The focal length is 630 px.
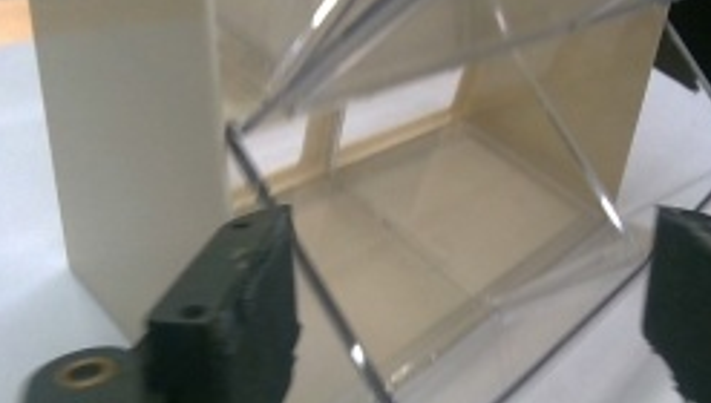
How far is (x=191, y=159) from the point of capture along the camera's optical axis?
0.517 ft

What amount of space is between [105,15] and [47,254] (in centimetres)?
13.9

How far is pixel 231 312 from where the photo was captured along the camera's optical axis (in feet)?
0.241

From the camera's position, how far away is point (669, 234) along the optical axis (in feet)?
0.300

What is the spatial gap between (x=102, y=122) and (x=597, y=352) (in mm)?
227

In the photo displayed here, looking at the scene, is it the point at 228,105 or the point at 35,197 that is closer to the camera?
the point at 228,105

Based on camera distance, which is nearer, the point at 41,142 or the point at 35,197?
the point at 35,197

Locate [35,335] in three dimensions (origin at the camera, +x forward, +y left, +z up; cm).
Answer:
(23.7, 11.7, -5.0)

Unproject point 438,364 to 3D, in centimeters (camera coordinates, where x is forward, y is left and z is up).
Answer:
(25.6, -3.5, -6.8)

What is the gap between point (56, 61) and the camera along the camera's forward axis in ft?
0.650

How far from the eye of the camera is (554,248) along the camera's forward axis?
329 millimetres

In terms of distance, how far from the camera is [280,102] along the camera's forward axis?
143 millimetres

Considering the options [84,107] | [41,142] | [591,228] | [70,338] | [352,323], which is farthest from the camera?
[591,228]

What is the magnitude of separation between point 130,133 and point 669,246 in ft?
0.462

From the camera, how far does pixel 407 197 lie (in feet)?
1.109

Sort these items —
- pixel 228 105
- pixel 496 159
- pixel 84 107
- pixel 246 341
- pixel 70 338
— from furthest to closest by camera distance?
pixel 496 159 > pixel 70 338 > pixel 84 107 > pixel 228 105 > pixel 246 341

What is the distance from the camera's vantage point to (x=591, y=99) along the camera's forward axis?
346 millimetres

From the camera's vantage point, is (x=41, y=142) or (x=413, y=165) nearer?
(x=41, y=142)

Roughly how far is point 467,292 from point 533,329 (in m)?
0.036

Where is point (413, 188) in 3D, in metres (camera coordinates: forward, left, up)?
(0.345, -0.032, 0.007)

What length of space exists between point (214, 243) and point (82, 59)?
11.6cm

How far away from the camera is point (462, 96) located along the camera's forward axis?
0.406 meters

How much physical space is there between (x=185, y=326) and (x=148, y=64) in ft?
0.340
